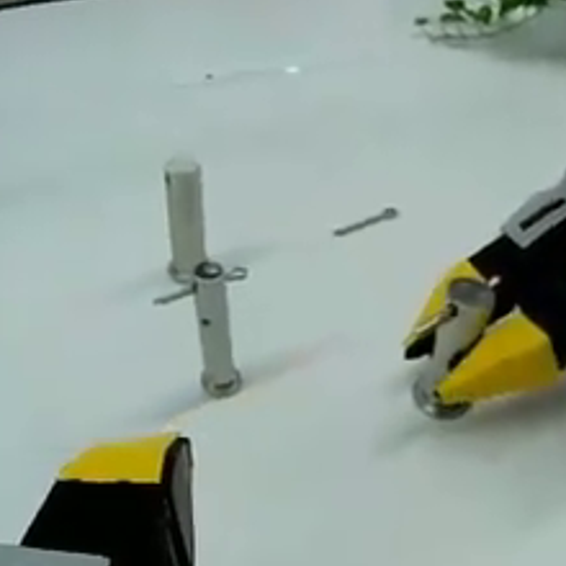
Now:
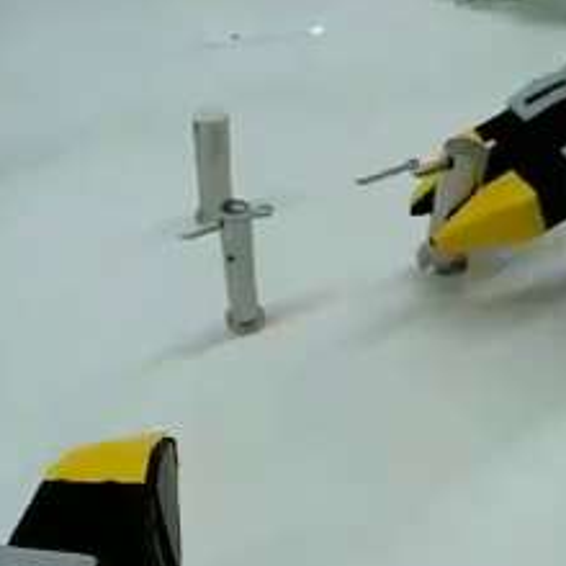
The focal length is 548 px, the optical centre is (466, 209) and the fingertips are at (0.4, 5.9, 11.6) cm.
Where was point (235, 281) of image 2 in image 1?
[210, 345]
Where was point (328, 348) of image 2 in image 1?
[312, 414]
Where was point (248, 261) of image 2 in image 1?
[223, 325]
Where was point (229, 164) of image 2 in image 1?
[202, 219]
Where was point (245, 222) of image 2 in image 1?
[219, 286]
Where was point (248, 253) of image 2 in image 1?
[223, 317]
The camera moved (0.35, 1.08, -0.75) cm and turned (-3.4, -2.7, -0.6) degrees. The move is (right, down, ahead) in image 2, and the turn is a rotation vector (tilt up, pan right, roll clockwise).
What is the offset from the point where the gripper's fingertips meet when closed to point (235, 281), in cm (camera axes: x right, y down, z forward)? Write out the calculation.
Match in image 1: (210, 345)
Lens distortion: too large to triangulate
Estimated depth ≈ 21.2 cm
Right of the camera ≈ -9.6 cm
Down from the camera ≈ 3.0 cm
Offset = (right, down, depth) − fingertips = (-9.6, 3.0, 21.2) − (0.4, 5.9, 11.6) = (-10.0, -2.9, 9.6) cm
Between the fingers? no
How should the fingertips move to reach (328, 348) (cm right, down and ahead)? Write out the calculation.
Match in image 1: (312, 414)
Lens distortion: too large to triangulate
Estimated depth ≈ 23.2 cm
Right of the camera ≈ -6.2 cm
Down from the camera ≈ 6.2 cm
Offset = (right, down, depth) − fingertips = (-6.2, 6.2, 23.2) − (0.4, 5.9, 11.6) = (-6.6, 0.3, 11.6) cm
Between the fingers? no
